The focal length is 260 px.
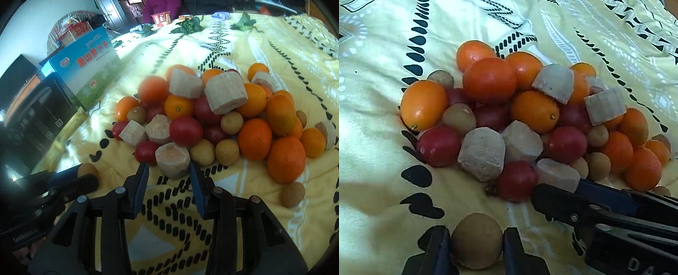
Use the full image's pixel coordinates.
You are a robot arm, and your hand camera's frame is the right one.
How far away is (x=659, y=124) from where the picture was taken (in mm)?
321

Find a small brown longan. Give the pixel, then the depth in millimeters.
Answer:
(478,240), 104 millimeters

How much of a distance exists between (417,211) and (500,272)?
52 mm

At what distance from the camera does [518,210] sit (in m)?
0.17

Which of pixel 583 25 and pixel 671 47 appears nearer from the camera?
pixel 583 25

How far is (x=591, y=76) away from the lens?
11.81 inches

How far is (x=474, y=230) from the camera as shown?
106mm

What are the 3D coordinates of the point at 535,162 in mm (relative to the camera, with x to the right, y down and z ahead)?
(19, 17, 183)

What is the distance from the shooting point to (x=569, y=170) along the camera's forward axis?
0.600ft

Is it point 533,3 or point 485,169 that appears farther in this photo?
point 533,3

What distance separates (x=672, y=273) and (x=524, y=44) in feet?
0.95

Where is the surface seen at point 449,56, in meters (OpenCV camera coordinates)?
(-0.059, -0.085, 0.259)

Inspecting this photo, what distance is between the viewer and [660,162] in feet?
0.76

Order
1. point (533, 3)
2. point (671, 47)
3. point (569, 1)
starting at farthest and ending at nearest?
point (569, 1), point (671, 47), point (533, 3)

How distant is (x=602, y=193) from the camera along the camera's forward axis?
17.5 cm

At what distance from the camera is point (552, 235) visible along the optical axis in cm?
15.5

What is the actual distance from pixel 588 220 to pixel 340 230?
128 millimetres

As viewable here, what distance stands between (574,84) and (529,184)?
9.5 cm
